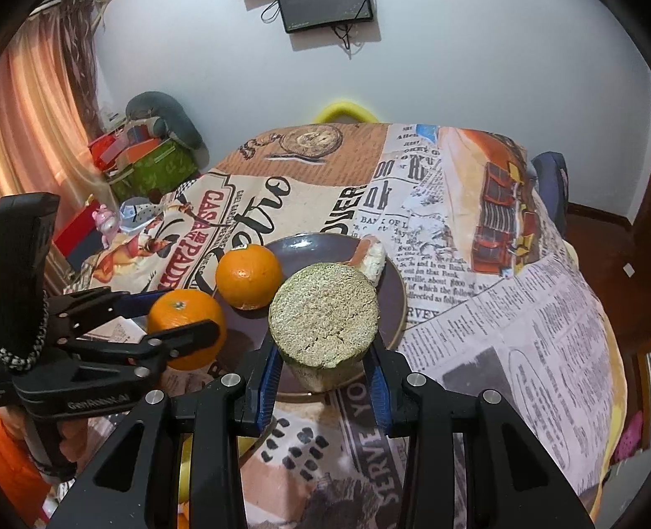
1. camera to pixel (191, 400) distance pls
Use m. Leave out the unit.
0.066
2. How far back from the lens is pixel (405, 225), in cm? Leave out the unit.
31.8
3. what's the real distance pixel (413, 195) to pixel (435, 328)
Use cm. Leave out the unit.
20.8
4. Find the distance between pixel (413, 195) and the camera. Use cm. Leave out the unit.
34.6
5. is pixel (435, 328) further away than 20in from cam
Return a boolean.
false
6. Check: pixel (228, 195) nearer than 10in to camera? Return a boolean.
false
